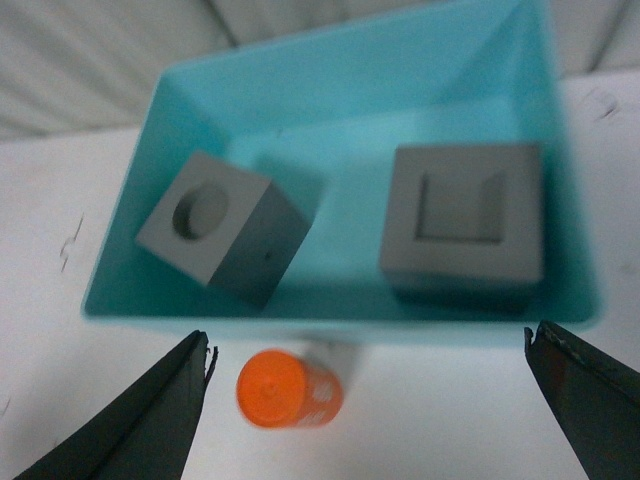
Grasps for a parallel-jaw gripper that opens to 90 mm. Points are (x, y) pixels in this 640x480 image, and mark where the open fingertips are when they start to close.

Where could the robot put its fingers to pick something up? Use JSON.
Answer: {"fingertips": [[278, 447], [299, 340]]}

